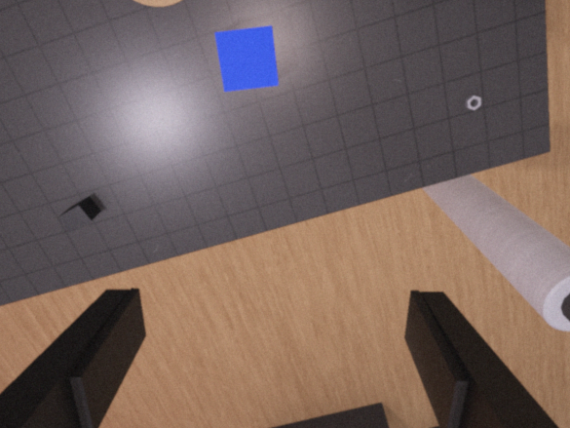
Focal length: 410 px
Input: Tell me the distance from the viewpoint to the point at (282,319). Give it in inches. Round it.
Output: 55in.
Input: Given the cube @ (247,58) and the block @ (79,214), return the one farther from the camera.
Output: The block.
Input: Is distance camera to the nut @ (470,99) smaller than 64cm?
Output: Yes.
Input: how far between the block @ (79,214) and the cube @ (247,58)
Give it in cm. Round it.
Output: 24cm.
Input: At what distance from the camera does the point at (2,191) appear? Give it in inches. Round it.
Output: 18in.
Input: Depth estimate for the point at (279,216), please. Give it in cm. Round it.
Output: 47cm.
